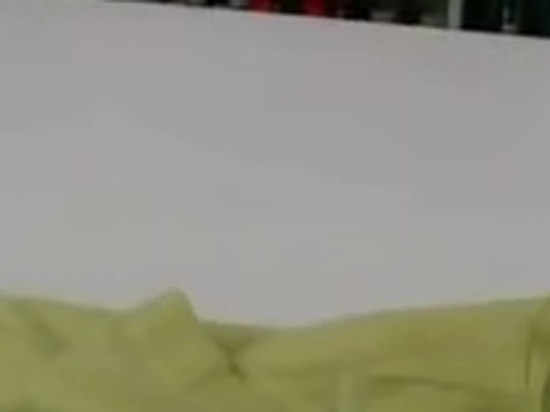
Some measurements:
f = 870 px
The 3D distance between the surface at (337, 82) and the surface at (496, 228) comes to 0.172 meters.
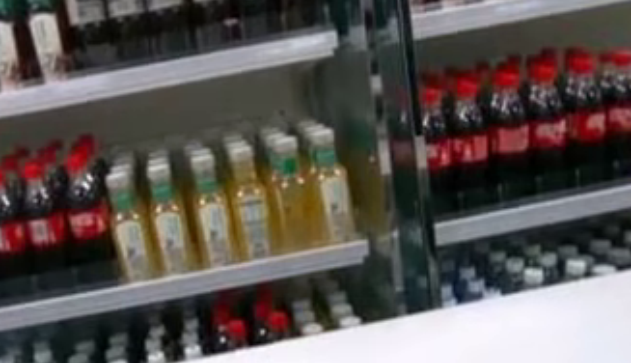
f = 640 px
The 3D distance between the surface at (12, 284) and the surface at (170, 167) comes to 0.342 meters.
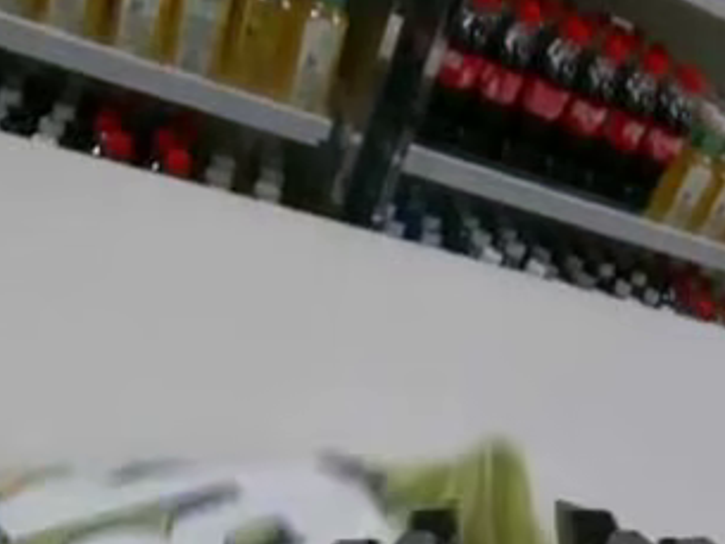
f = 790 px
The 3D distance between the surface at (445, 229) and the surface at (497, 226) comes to 0.097 meters.
